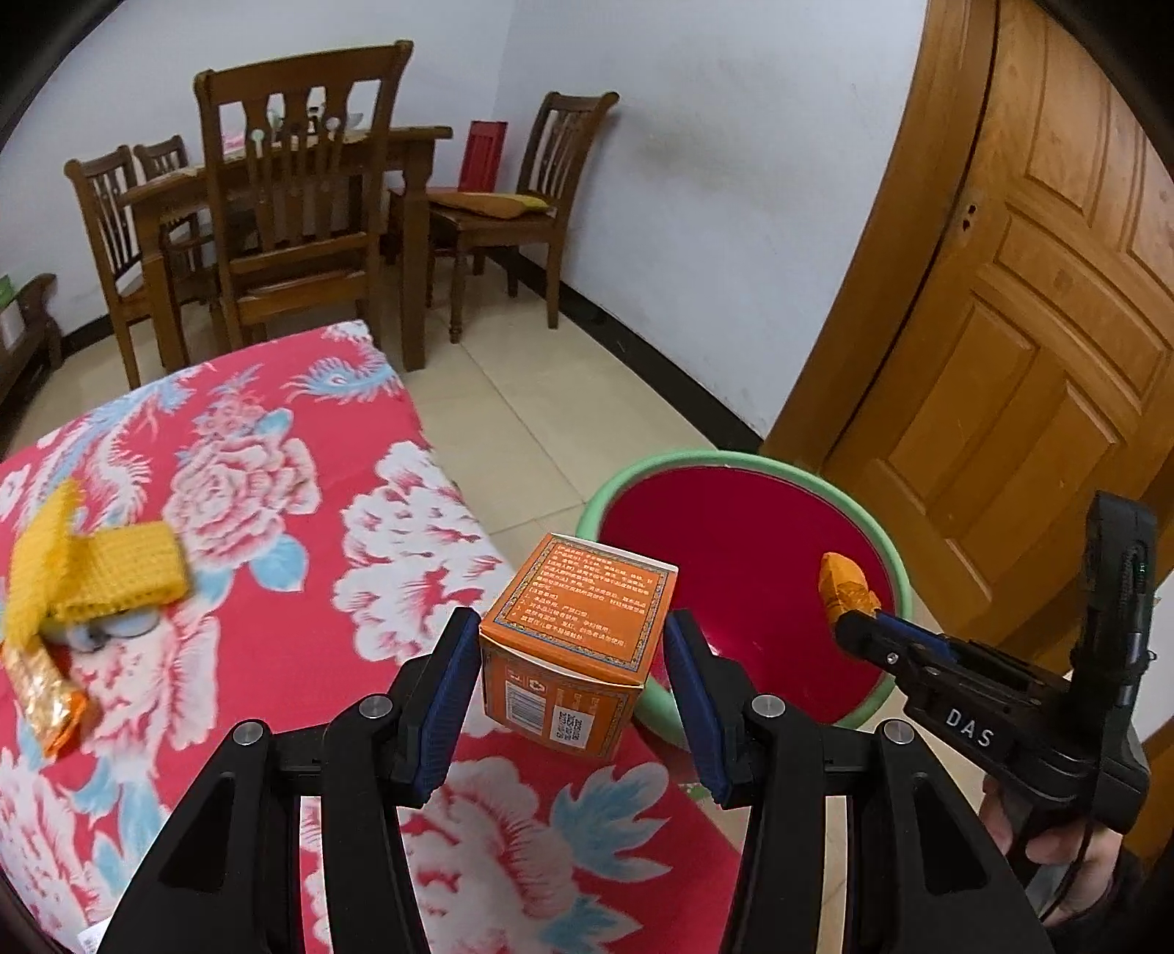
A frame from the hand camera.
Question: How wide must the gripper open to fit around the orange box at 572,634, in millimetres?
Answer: 44 millimetres.

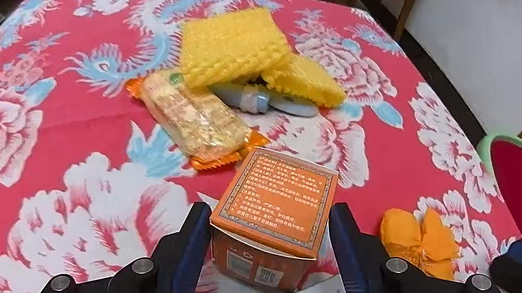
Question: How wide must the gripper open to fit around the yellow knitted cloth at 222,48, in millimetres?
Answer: 78 millimetres.

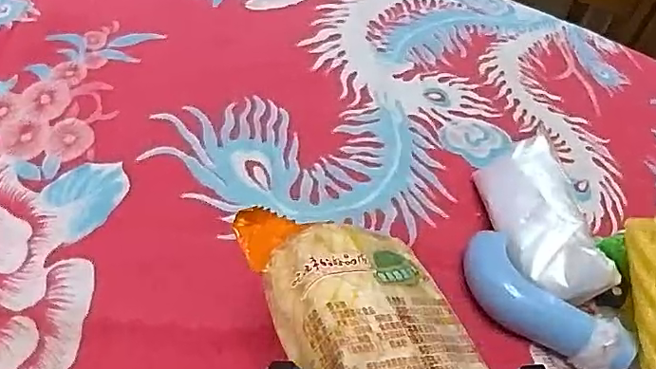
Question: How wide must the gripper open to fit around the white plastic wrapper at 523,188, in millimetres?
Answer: 30 millimetres.

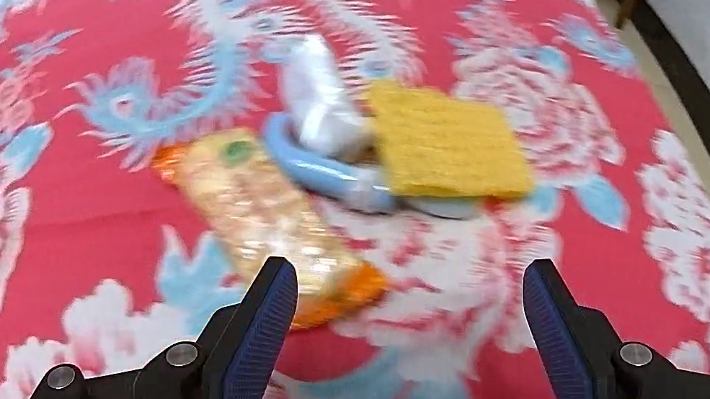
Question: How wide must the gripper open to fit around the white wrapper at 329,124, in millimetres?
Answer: 29 millimetres.

